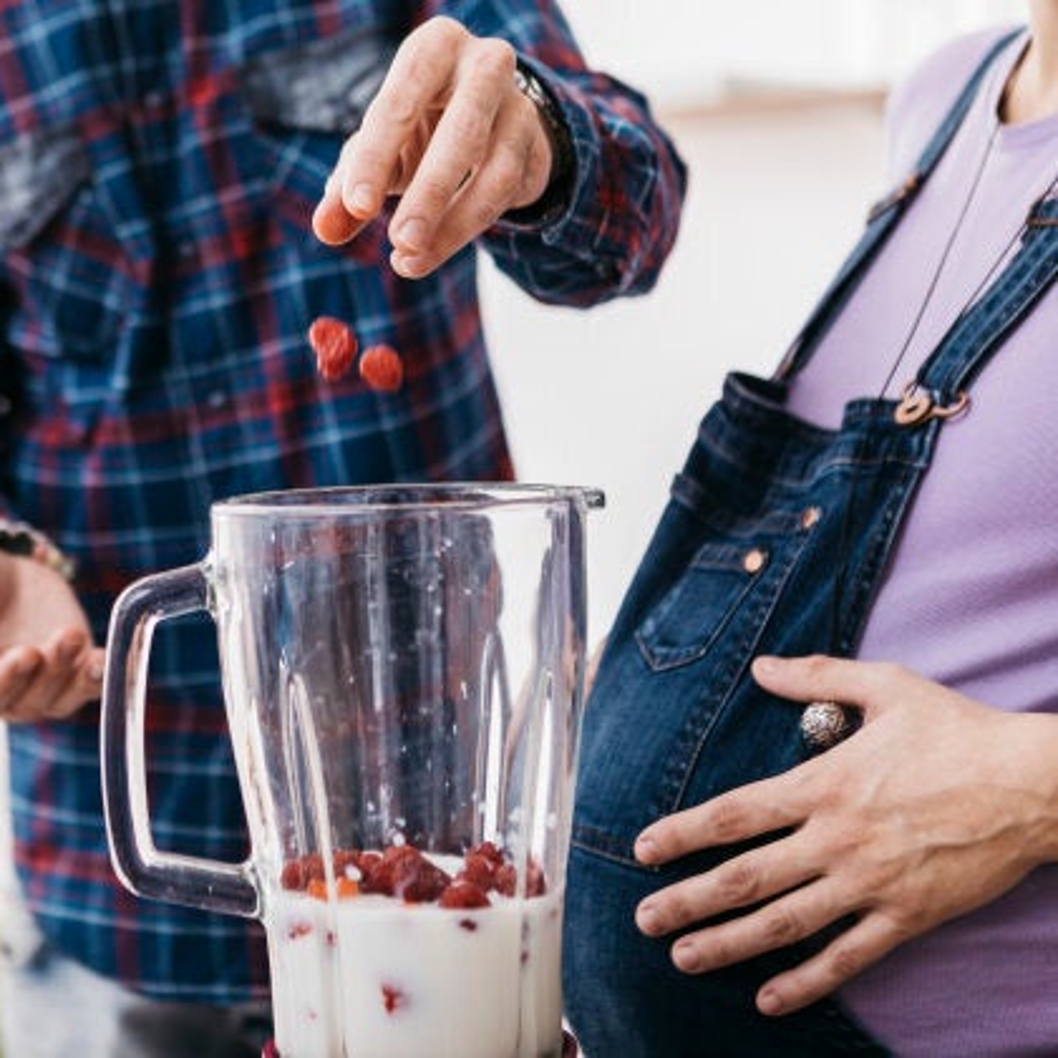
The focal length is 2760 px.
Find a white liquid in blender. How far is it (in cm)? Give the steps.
Position in the image: (416, 978)
Endpoints: (270, 976), (560, 978)
Size in the image = √((560 - 270)² + (978 - 976)²) = 290 px
Real size ≈ 11.0 cm
Distance from the camera = focal length · real size / size in the image = 2760 · 11.0 / 290 = 104.7 cm
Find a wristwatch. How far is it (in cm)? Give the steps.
Position in the image: (555, 137)
Endpoints: (522, 61), (560, 207)
Size in the image = √((560 - 522)² + (207 - 61)²) = 151 px
Real size ≈ 6.9 cm
Distance from the camera = focal length · real size / size in the image = 2760 · 6.9 / 151 = 126.1 cm
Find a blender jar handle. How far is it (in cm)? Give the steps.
Position in the image: (132, 764)
Endpoints: (132, 585), (172, 900)
Size in the image = √((172 - 132)² + (900 - 585)²) = 318 px
Real size ≈ 12.6 cm
Distance from the camera = focal length · real size / size in the image = 2760 · 12.6 / 318 = 109.4 cm
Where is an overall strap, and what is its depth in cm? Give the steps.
Position in the image: (885, 220)
Endpoints: (782, 376), (1018, 28)
Size in the image = √((1018 - 782)² + (376 - 28)²) = 420 px
Real size ≈ 20.5 cm
Distance from the camera = focal length · real size / size in the image = 2760 · 20.5 / 420 = 134.7 cm
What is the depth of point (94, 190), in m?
1.65
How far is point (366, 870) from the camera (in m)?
1.07
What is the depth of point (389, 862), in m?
1.06
